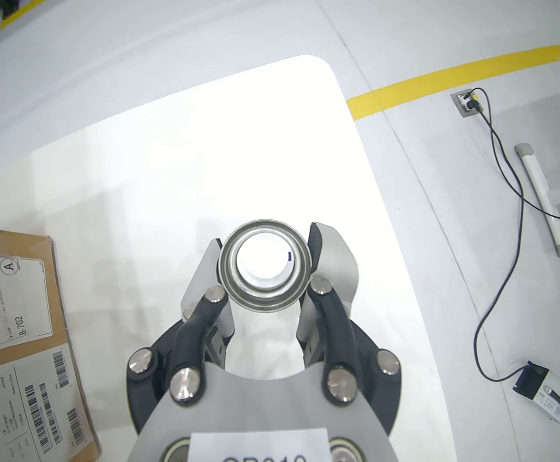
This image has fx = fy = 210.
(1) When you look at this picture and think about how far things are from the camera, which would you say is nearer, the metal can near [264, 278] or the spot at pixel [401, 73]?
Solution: The metal can near [264, 278]
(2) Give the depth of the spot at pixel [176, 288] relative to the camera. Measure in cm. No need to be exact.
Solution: 21 cm
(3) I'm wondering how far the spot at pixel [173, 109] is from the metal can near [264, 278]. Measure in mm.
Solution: 231 mm
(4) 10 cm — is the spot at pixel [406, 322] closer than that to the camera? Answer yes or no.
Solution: No
